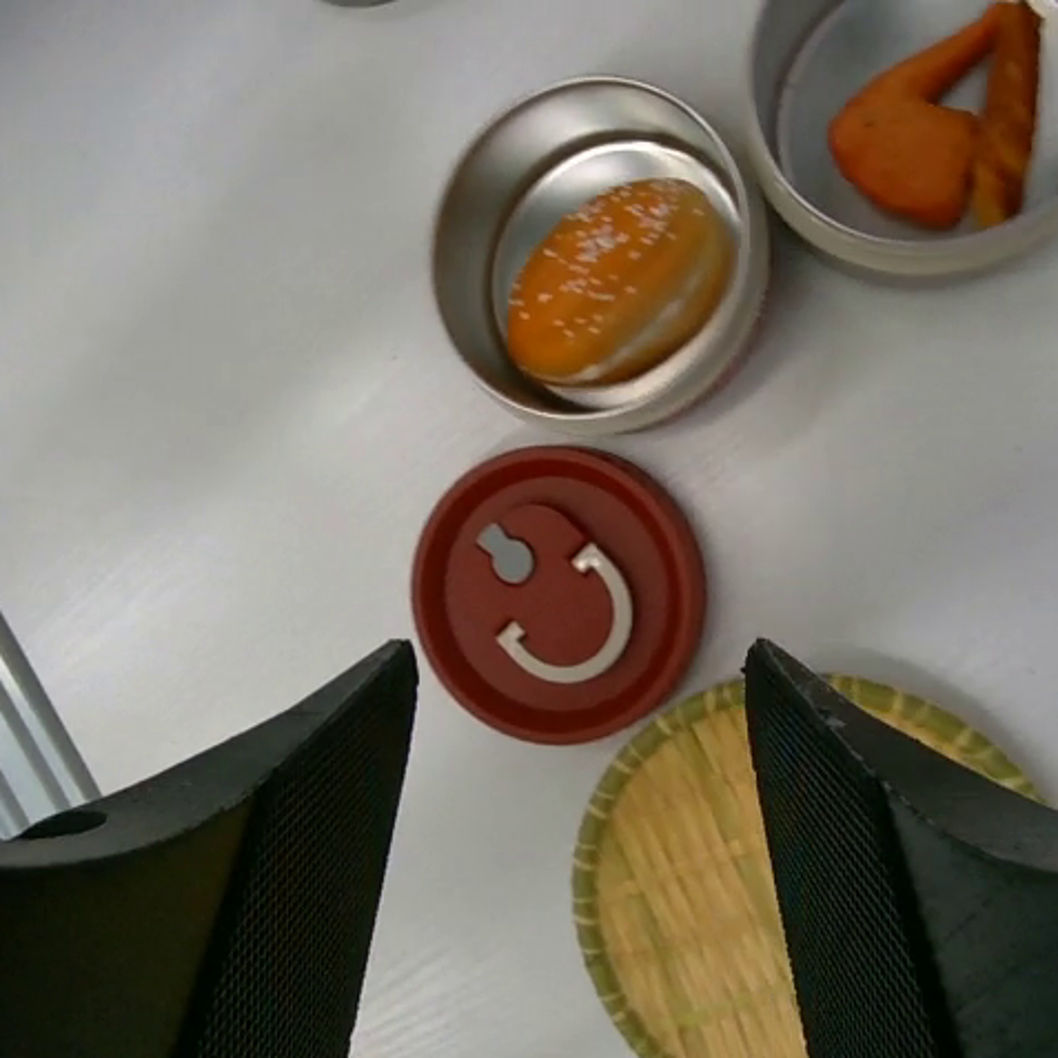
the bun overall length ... 8 cm
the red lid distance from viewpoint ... 33 cm
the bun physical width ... 6 cm
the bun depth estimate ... 27 cm
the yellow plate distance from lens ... 33 cm
